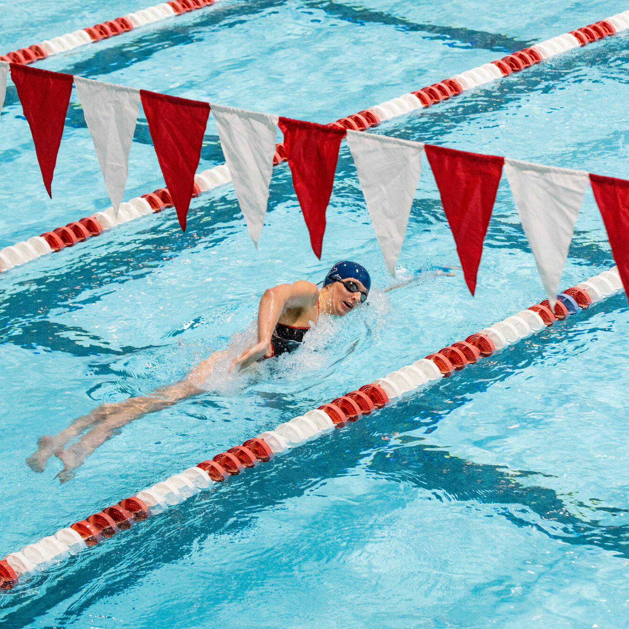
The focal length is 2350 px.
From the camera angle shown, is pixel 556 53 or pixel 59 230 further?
pixel 556 53

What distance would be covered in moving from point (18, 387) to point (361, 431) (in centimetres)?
166

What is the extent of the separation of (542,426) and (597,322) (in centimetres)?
125

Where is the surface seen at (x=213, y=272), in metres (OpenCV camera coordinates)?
(-0.49, -0.20, 11.32)

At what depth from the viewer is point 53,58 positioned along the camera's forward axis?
1579cm

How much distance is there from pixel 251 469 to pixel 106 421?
60cm

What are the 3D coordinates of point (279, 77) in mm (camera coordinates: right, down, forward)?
(-225, -1517, 15065)

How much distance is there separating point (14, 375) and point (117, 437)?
971 mm

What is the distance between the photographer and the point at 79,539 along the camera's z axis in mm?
8019

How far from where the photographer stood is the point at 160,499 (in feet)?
27.5

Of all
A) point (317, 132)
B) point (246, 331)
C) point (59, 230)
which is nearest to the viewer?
point (317, 132)

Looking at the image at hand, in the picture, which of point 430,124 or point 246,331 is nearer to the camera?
point 246,331

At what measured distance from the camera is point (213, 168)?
13.0 metres

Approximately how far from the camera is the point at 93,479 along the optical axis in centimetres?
878

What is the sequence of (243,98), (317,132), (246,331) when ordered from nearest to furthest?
(317,132), (246,331), (243,98)

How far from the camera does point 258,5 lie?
1715 centimetres

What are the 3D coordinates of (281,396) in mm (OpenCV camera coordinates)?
(-133, 333, 9540)

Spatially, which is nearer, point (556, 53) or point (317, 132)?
point (317, 132)

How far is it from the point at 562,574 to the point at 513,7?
9389 millimetres

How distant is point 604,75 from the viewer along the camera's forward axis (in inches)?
573

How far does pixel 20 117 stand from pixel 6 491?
19.8 feet

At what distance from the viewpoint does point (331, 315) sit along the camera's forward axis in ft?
32.2

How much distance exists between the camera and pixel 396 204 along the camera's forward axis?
24.4ft
